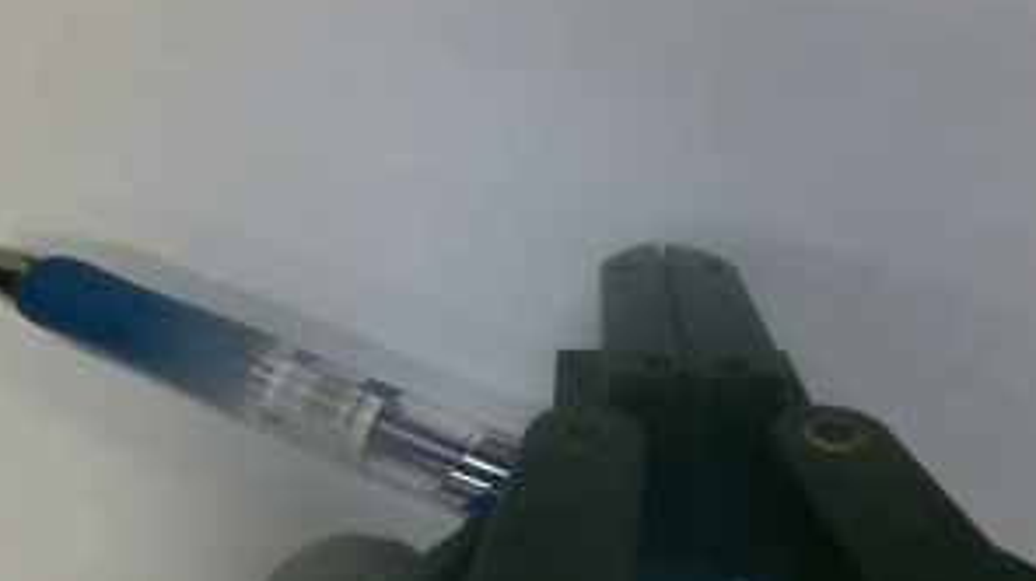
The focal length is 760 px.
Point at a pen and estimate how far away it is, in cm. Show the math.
Pixel: (334, 411)
Edge pixels: (216, 405), (248, 327)
Size in pixels = sqrt((248 - 216)**2 + (405 - 327)**2) = 84 px
Actual size ~ 1.2 cm
Depth = focal length * actual size / size in pixels = 760 * 1.2 / 84 = 10.9 cm
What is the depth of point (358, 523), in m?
0.11
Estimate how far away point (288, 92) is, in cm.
12.9
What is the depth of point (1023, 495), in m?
0.10
